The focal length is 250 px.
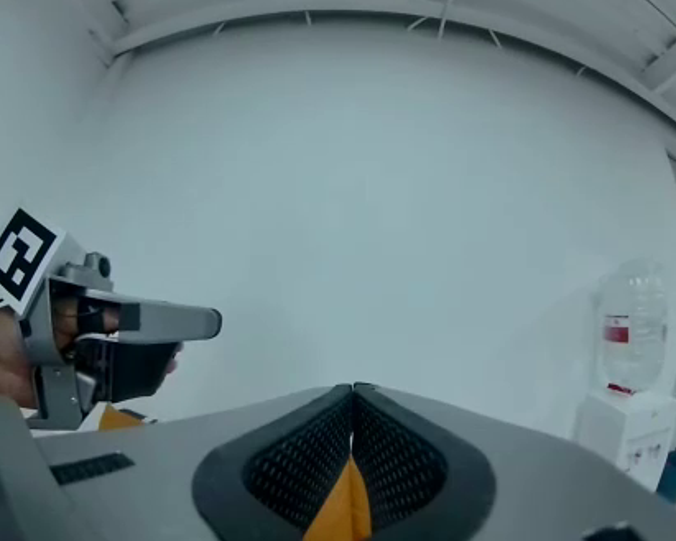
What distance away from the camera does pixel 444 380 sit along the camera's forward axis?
2.742 ft

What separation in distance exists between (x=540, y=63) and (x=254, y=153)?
6.012 ft

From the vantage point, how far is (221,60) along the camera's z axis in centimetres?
106.4

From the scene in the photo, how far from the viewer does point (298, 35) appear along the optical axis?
1.06 m

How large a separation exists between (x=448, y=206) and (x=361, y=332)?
596 mm

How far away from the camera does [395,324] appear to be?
2.851ft

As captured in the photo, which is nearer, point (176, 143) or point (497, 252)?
point (497, 252)

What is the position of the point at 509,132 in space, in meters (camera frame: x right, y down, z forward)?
(0.817, -0.662, 0.936)

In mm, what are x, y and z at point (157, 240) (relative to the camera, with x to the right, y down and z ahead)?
(-785, -120, 951)

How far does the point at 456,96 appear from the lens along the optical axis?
96.9 cm

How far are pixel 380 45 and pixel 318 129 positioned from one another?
673mm

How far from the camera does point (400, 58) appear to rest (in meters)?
1.01

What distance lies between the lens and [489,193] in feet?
2.98

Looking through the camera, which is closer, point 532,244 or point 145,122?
point 532,244

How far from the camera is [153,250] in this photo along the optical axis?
94.7 centimetres

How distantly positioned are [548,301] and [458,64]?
1.28m

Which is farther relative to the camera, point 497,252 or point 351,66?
point 351,66

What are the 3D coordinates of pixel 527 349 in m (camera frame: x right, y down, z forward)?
(0.757, 0.330, 0.827)

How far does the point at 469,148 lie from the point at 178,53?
5.924 ft

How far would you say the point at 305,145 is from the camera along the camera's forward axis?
966 mm

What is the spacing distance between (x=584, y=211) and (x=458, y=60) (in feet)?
3.42
